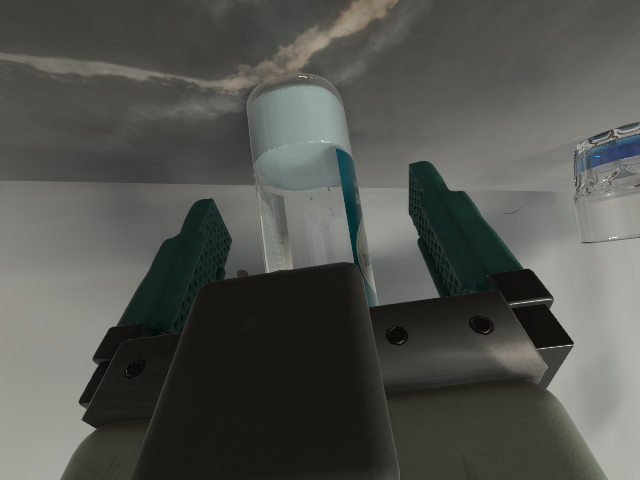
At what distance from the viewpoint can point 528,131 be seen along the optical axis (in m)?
0.23

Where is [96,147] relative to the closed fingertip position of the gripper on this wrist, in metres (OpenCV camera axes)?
(-0.113, -0.030, 0.005)

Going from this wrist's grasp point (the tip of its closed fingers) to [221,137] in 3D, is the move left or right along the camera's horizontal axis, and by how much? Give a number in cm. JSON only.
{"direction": "left", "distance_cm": 5.1}

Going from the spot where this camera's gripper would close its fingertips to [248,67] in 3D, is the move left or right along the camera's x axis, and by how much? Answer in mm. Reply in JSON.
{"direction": "left", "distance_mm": 24}

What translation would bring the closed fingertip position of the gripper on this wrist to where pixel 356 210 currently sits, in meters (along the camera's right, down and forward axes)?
(0.018, 0.006, -0.029)

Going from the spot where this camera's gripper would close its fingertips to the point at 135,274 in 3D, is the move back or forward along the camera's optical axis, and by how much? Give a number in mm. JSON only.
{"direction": "forward", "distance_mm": 89}

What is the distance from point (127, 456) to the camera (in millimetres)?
57

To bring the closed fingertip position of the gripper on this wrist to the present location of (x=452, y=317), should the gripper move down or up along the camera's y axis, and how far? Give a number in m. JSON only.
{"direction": "down", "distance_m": 0.035}

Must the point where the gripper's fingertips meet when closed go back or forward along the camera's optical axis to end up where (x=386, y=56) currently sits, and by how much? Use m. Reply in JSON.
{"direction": "back", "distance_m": 0.033}

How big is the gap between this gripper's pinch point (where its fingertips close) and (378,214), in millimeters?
246

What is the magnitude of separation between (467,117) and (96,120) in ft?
0.66

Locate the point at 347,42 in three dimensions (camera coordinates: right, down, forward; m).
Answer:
(0.010, -0.072, 0.113)

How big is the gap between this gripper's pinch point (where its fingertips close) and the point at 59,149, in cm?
13.3

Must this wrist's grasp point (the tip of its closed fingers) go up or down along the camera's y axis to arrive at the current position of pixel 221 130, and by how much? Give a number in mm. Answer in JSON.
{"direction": "up", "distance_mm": 40}

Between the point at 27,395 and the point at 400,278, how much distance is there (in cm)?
35.3

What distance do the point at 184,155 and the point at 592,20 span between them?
0.20 meters

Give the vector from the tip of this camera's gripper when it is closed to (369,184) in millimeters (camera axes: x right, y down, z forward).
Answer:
(54, -39, 163)

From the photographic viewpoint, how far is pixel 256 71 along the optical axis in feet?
0.40

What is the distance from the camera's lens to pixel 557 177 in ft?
1.42

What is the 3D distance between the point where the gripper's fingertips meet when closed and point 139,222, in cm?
17.4
